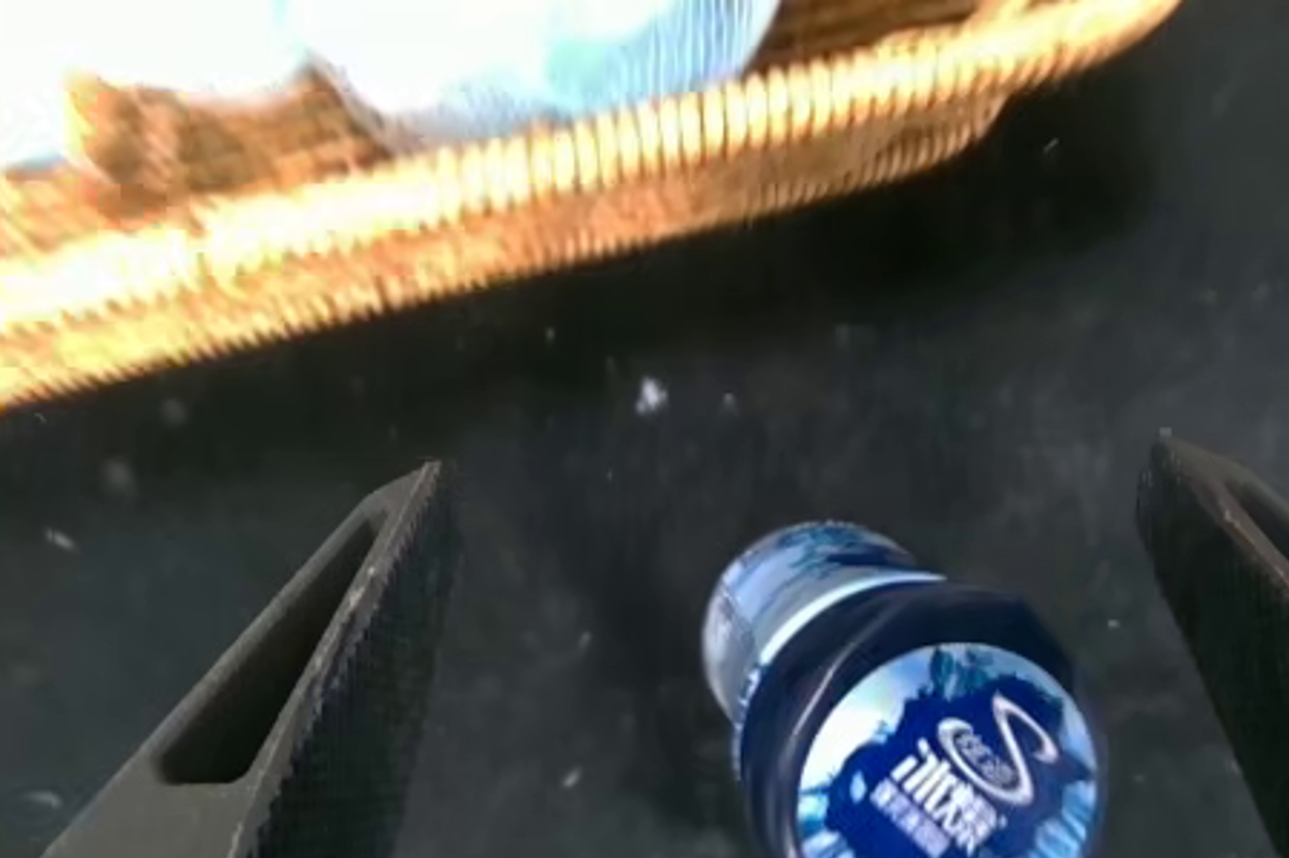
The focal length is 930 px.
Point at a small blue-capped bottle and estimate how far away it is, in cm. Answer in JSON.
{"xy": [891, 672], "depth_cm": 11.3}
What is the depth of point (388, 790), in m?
0.10
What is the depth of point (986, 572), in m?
0.20
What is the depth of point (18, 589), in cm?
17.6
